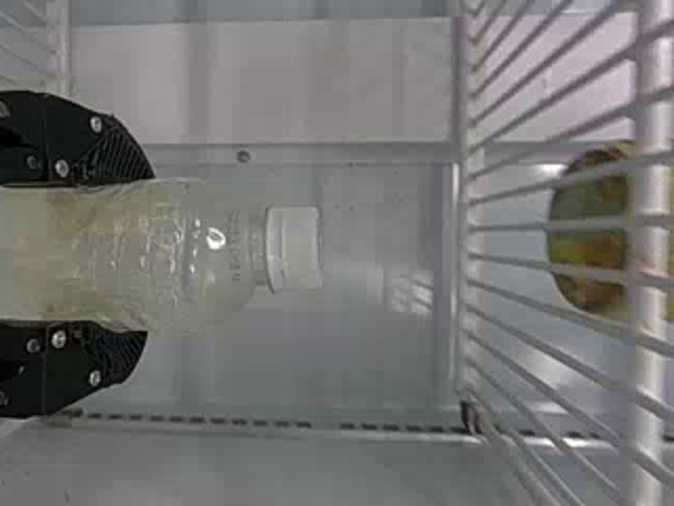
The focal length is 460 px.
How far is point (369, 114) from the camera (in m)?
0.31
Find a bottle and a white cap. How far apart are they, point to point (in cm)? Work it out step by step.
Bottle: at (146, 256), depth ≈ 14.5 cm
White cap: at (291, 222), depth ≈ 15.7 cm
Gap in the image plane ≈ 4.7 cm
Depth gap = 15.7 - 14.5 = 1.2 cm
Total distance = √(gap in the image plane² + depth gap²) = √(4.7² + 1.2²) = 4.9 cm
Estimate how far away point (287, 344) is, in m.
0.34
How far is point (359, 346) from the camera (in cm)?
33.6
